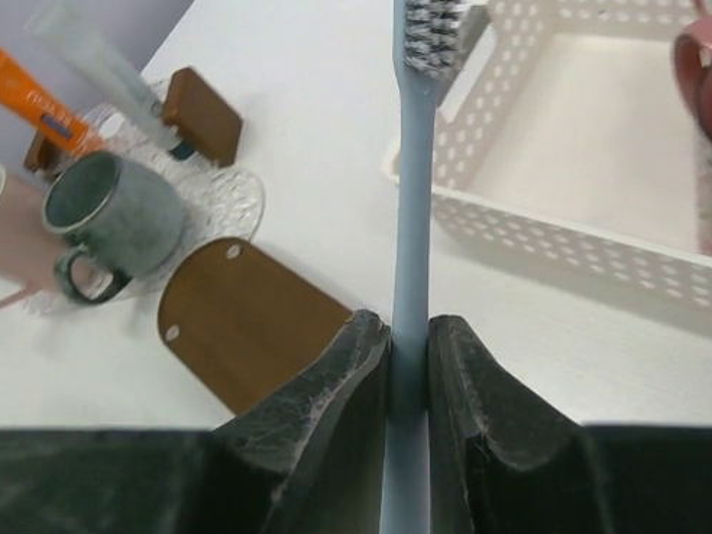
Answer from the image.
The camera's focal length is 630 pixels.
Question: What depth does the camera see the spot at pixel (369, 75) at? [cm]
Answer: 56.2 cm

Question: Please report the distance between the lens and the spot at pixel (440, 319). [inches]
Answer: 5.4 in

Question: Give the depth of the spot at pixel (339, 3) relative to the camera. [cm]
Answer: 63.9 cm

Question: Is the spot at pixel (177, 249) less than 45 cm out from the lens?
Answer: no

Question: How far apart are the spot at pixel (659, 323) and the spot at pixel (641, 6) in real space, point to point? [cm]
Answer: 22.2 cm

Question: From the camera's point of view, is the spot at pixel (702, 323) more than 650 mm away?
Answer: no

